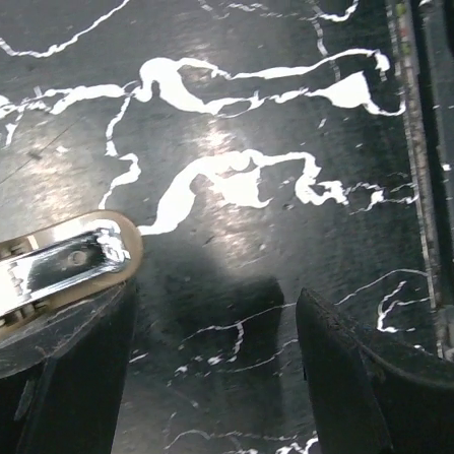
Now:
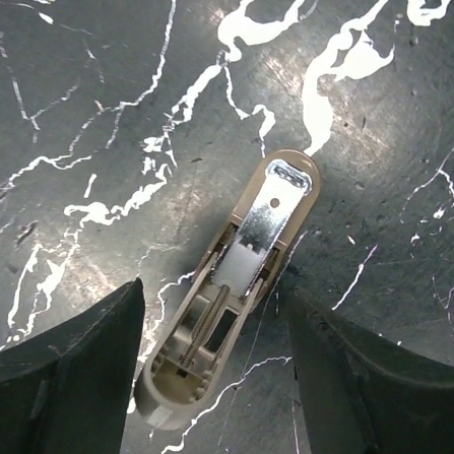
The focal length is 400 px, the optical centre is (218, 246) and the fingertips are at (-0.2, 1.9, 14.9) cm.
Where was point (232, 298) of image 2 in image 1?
out of view
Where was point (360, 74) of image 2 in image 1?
[232, 199]
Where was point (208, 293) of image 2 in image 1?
out of view
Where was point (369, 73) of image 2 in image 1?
[239, 204]
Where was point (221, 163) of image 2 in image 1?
[56, 179]
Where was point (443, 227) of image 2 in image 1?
[210, 373]
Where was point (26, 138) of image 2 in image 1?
out of view
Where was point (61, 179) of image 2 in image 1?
out of view
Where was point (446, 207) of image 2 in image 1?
[223, 358]
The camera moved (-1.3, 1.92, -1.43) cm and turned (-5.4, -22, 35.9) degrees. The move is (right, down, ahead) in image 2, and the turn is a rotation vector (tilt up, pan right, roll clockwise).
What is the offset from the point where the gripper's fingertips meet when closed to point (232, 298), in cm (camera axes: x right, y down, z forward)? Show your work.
In image 1: out of view, so can't triangulate
Estimated depth ≈ 16.0 cm
Right of the camera = (x - centre x) × depth / focal length = (232 - 218) × 16.0 / 400 = 0.6 cm
Down from the camera = (y - centre y) × depth / focal length = (298 - 246) × 16.0 / 400 = 2.1 cm
Offset = (right, down, depth) - fingertips = (0.6, 2.1, 16.0) - (-0.2, 1.9, 14.9) = (0.8, 0.2, 1.1) cm
Between the fingers? maybe
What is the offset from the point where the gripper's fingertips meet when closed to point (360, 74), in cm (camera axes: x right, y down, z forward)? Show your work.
In image 1: (232, 199)
Lens distortion: small, but there's too little parallax to triangulate reliably
Estimated depth ≈ 15.9 cm
Right of the camera = (x - centre x) × depth / focal length = (360 - 218) × 15.9 / 400 = 5.6 cm
Down from the camera = (y - centre y) × depth / focal length = (74 - 246) × 15.9 / 400 = -6.8 cm
Offset = (right, down, depth) - fingertips = (5.6, -6.8, 15.9) - (-0.2, 1.9, 14.9) = (5.8, -8.7, 1.0) cm
Between the fingers? no
